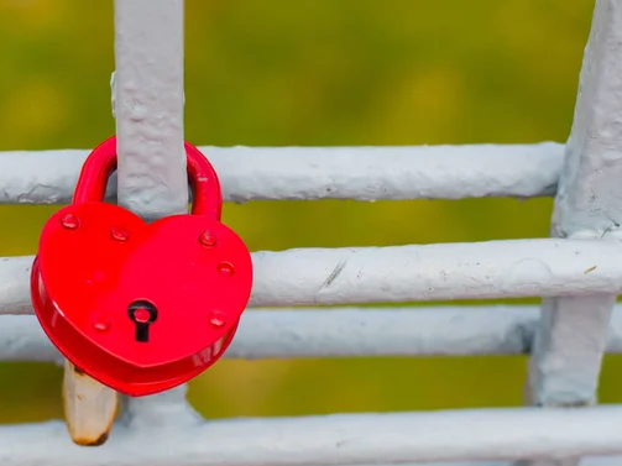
Give me the depth of the padlock shackle near x=109, y=165. Answer in mm. Answer in a sentence.
That's 418 mm.

Calculate the distance from the padlock shackle near x=109, y=165 to pixel x=141, y=105. Answer in mm. Answer in a sentence.
My estimate is 28 mm.

depth from camera for the padlock near x=141, y=283
Answer in mm. Tell me briefly.
Around 388 mm.

How far from the camera would you say pixel x=599, y=142 is? Answer in mm. Tell me briefly.
Estimated at 427 mm.

Does pixel x=615, y=64 lie beyond 810 mm of the camera?
No

Tell me the distance between pixel x=244, y=177 and the padlock near x=141, y=283. Answer in mm. Answer in a sentence.
It's about 63 mm.

